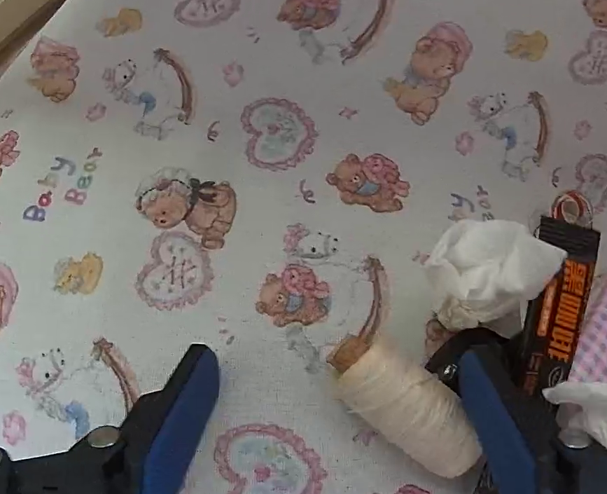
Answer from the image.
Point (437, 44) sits 161 mm from the camera.
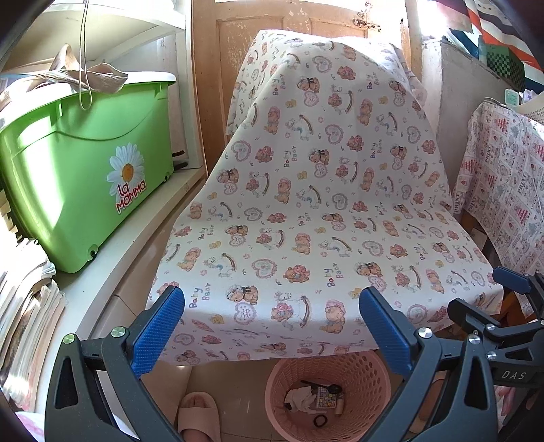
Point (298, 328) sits 208 mm from the camera.
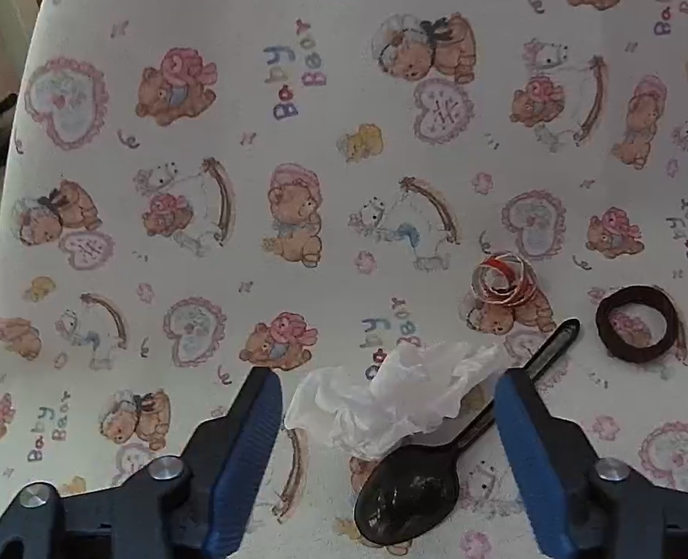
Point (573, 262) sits 202 mm from the camera.
